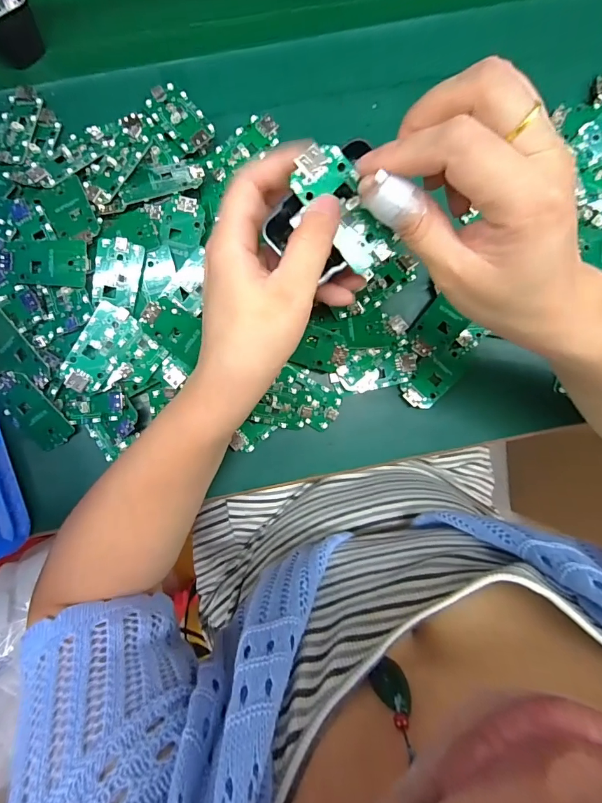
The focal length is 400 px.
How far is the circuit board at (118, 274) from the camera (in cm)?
27.9
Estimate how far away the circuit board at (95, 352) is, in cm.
27.6
